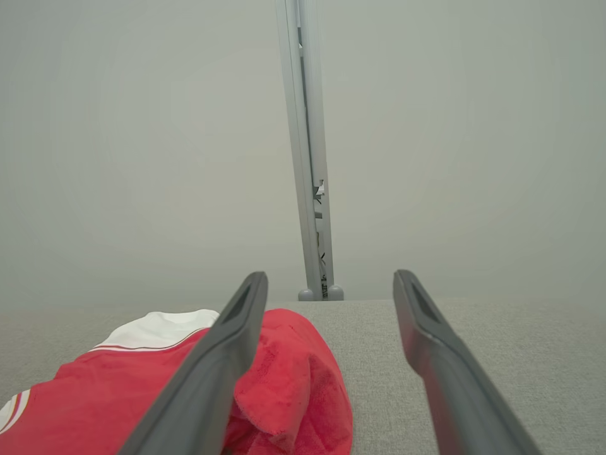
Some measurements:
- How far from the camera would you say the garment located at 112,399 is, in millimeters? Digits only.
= 261
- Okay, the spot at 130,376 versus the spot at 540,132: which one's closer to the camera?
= spot at 130,376
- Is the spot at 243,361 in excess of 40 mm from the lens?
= Yes.
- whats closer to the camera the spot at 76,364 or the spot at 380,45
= spot at 76,364
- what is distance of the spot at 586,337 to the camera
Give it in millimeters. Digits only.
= 326
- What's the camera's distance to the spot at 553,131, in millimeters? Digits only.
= 579
